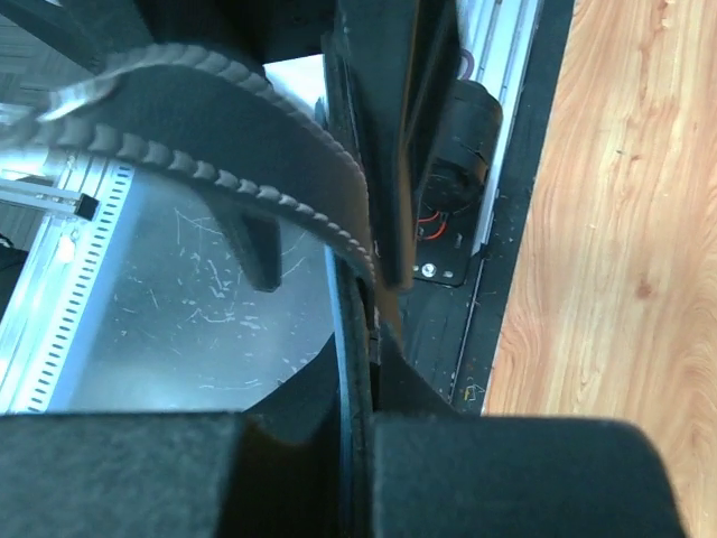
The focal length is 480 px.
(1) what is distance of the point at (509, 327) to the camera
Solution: 17.6 inches
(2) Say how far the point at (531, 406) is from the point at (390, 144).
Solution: 14.9 inches
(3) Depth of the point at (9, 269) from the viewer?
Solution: 29.0 inches
